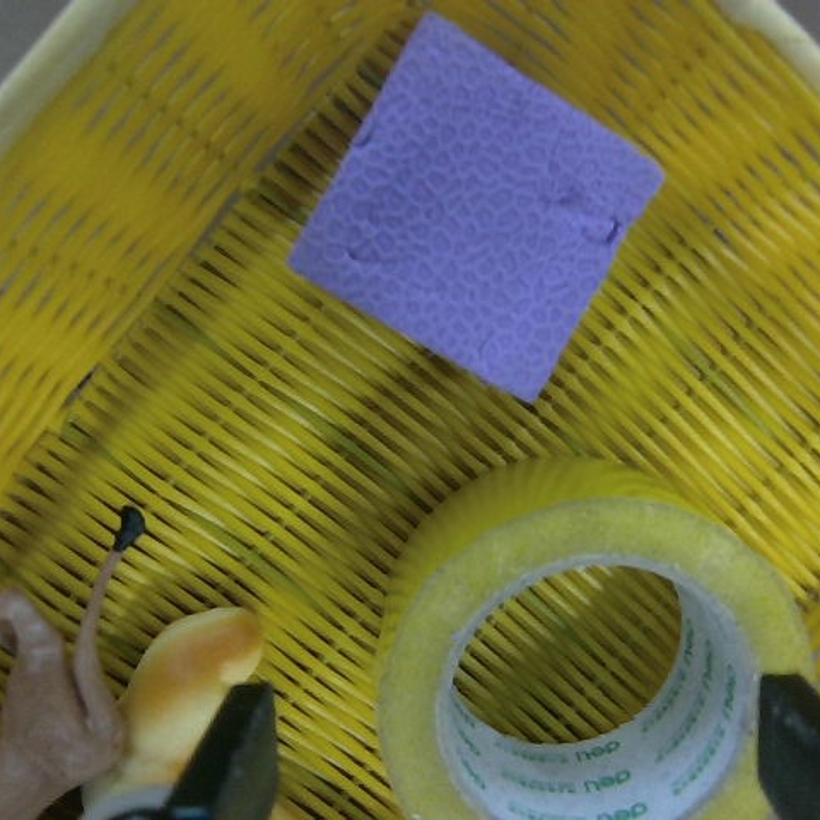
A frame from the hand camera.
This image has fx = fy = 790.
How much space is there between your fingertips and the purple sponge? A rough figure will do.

10 cm

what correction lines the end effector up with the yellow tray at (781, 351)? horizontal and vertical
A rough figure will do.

9 cm right; 7 cm up

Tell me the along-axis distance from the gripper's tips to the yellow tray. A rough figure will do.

10 cm

